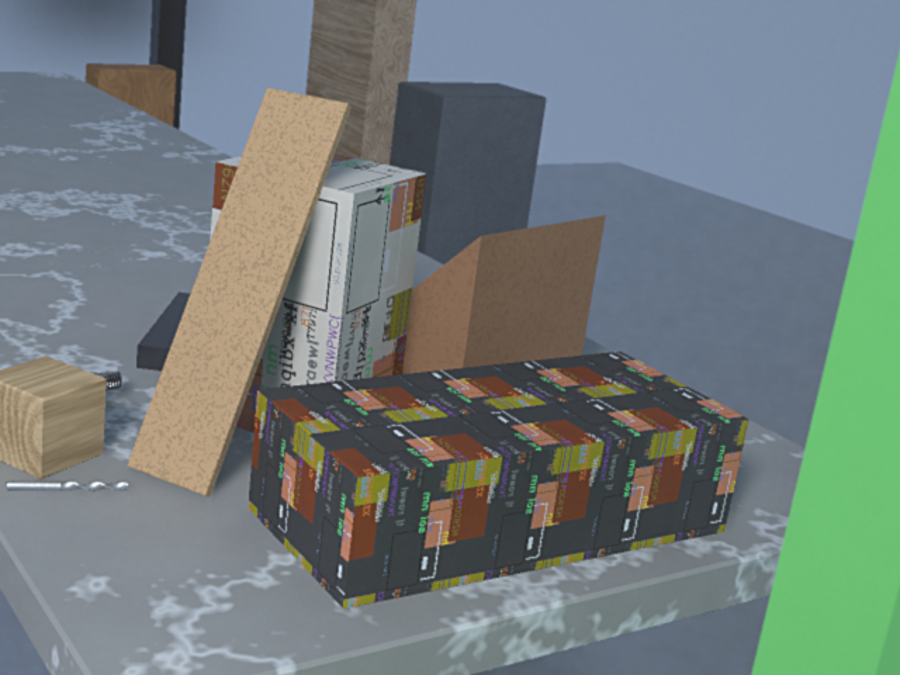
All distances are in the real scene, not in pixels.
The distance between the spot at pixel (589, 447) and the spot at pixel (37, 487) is 29 centimeters.
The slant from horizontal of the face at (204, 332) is 61 deg.
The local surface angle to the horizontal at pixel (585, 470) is 90 deg.
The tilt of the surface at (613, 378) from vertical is 90 deg.
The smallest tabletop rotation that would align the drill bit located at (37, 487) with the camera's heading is 73 deg.
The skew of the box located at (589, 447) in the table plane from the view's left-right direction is 33 deg.
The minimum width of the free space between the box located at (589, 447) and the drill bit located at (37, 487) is 7 centimeters.
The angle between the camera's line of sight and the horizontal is 19 deg.
